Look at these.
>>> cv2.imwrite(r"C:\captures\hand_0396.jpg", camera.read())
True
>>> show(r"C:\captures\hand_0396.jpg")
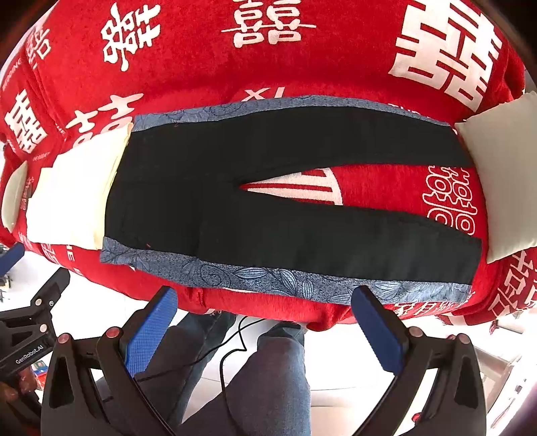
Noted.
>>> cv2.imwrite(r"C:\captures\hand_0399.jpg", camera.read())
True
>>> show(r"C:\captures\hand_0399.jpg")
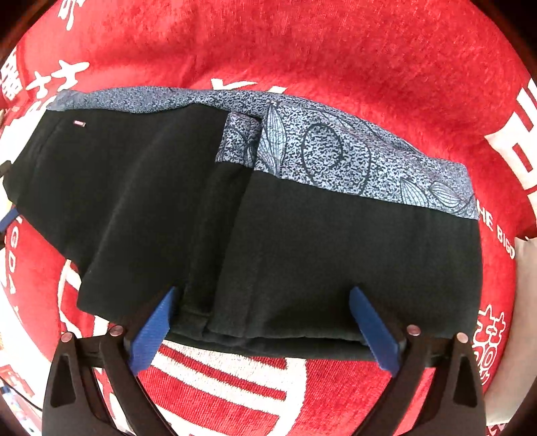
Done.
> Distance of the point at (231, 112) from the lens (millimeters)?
128 millimeters
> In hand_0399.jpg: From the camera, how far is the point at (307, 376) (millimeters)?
117 millimeters
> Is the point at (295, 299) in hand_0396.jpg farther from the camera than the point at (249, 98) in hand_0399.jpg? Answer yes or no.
Yes
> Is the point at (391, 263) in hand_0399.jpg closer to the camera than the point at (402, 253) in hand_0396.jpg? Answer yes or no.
Yes
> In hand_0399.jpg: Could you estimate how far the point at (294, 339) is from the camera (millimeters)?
103 millimeters
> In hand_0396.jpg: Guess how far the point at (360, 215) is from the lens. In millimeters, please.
293 millimeters
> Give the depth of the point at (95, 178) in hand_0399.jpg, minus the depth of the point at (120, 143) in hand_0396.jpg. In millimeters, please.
-263 millimeters
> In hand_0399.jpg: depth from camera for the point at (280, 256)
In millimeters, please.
104 millimeters
